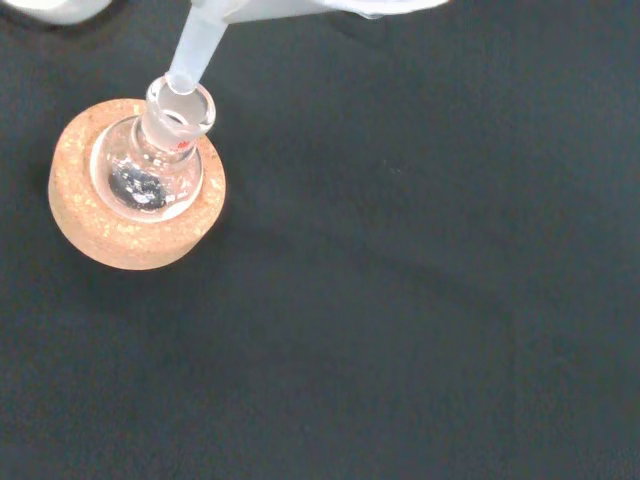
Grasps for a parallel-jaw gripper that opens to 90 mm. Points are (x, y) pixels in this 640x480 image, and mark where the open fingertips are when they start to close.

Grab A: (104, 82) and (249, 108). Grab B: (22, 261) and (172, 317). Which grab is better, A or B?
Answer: A

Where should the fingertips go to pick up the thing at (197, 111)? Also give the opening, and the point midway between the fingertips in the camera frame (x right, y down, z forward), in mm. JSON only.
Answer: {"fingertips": [[129, 66], [219, 118]], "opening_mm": 36, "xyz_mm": [-54, -54, 224]}

